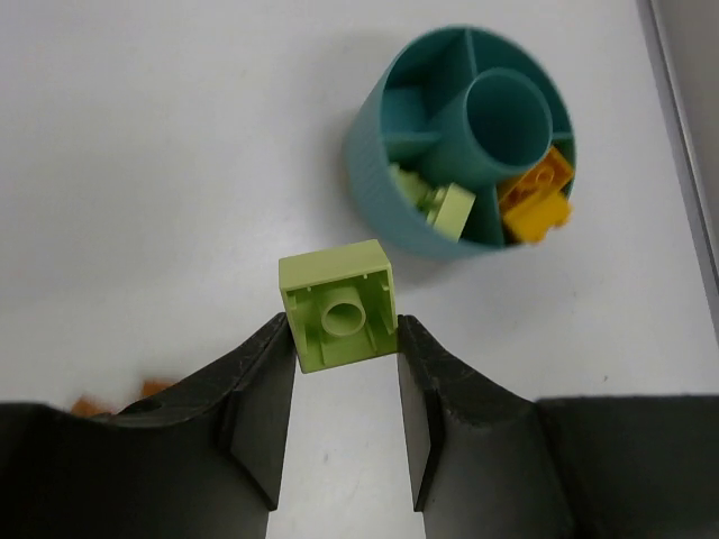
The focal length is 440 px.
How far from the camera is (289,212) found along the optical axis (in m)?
0.330

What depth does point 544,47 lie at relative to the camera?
42.8 cm

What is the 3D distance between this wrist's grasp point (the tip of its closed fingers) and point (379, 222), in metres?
0.173

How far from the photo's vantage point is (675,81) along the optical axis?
1.676ft

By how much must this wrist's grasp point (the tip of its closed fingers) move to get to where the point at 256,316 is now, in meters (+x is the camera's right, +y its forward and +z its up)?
(-0.070, 0.166, -0.013)

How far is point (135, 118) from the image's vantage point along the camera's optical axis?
30.1 centimetres

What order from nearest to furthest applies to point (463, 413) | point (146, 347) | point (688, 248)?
point (463, 413) < point (146, 347) < point (688, 248)

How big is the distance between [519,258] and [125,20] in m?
0.360

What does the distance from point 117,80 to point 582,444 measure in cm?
35.7

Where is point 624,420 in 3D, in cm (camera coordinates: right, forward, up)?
(2.0, 3.3, -1.1)

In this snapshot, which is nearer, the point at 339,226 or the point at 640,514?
the point at 640,514

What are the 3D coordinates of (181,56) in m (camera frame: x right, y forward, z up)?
(-0.131, 0.315, 0.159)

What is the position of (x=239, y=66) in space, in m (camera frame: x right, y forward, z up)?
(-0.092, 0.328, 0.157)

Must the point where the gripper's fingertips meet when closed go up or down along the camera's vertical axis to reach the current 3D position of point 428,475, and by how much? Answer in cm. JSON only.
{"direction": "down", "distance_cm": 2.2}

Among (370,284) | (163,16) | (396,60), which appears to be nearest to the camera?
(370,284)

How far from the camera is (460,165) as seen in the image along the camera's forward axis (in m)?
0.267

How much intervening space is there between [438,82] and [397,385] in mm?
233

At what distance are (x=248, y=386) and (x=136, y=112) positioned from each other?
0.287 metres

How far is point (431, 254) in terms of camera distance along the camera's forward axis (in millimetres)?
315

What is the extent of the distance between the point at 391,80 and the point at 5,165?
264 mm

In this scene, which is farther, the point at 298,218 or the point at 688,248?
the point at 688,248

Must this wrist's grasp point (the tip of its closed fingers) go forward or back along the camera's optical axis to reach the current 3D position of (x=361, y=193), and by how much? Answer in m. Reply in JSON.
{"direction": "forward", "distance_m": 0.162}

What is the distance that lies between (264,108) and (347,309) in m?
0.248

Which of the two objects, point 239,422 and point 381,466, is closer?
point 239,422

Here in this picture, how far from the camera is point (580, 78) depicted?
440 mm

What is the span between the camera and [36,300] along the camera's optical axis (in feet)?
0.894

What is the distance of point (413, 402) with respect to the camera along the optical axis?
10.2 centimetres
